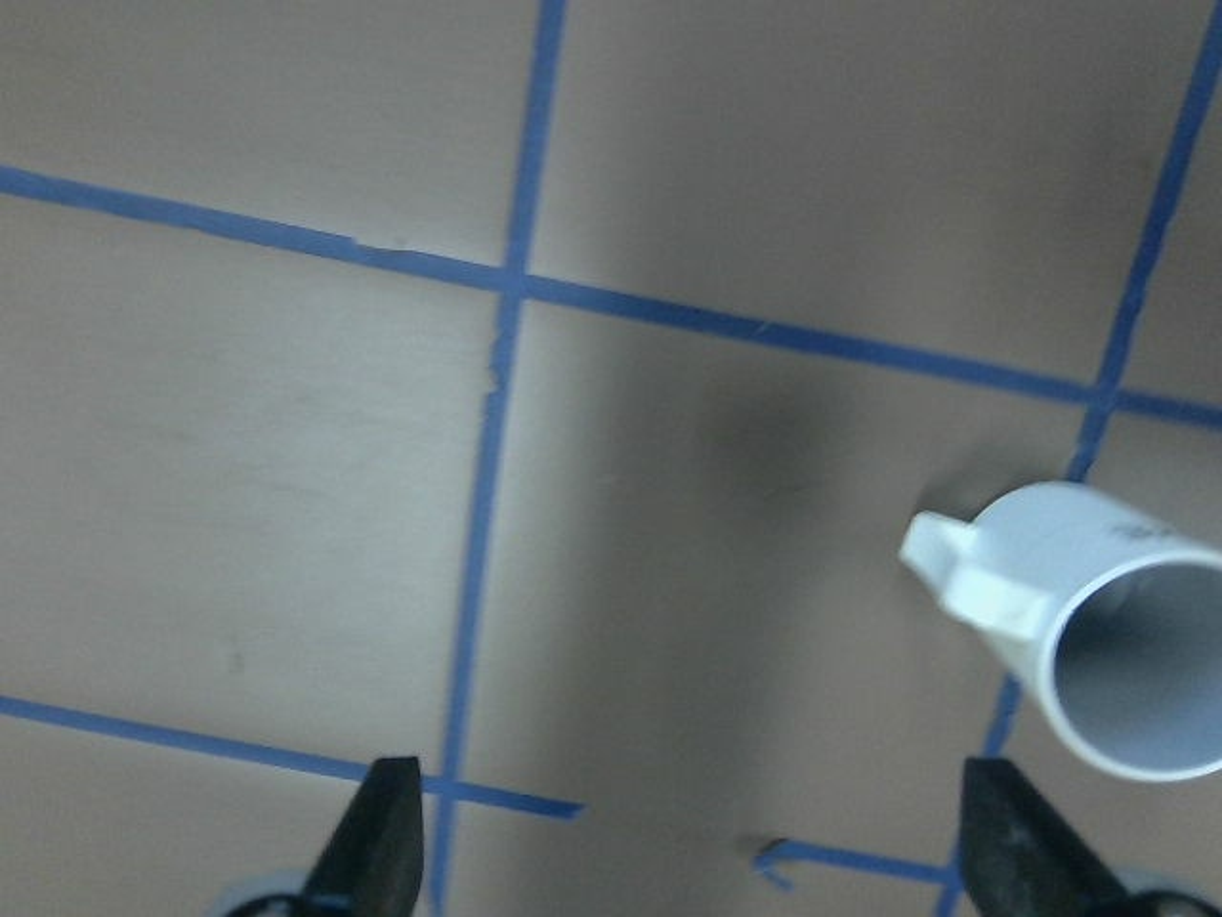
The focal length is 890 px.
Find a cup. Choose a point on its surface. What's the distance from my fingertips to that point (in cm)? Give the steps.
Where the fingertips would meet: at (684, 779), depth ≈ 16.0 cm
Cup: at (1041, 602), depth ≈ 28.9 cm
Ahead = object depth - fingertip depth = 28.9 - 16.0 = 12.9 cm
Right of the fingertips ≈ 12.6 cm
Down from the fingertips ≈ -1.2 cm
Total distance = √(ahead² + right² + down²) = √(12.9² + 12.6² + (-1.2)²) = 18.1 cm
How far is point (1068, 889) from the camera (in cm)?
11.1
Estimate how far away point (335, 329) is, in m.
0.363
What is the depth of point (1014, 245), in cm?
34.4
